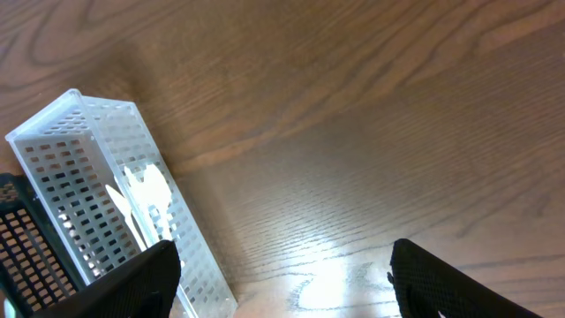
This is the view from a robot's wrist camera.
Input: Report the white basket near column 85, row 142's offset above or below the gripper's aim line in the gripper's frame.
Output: 77 mm down
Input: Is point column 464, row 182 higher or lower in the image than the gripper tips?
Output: Higher
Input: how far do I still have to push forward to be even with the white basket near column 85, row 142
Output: 303 mm
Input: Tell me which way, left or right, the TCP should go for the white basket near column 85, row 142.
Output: Left
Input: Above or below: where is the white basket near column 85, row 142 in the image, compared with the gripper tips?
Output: Above
